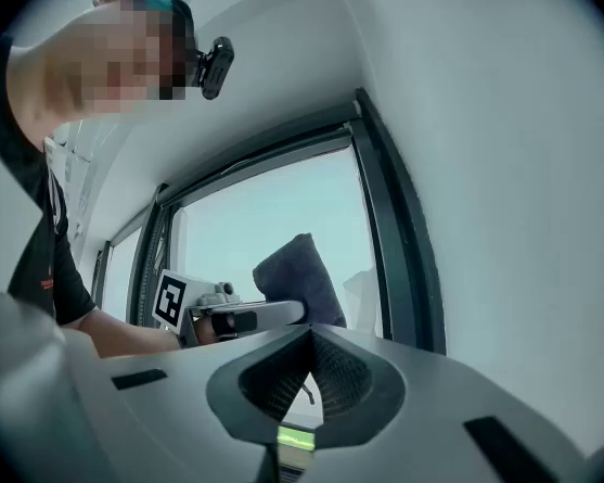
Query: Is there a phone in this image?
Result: no
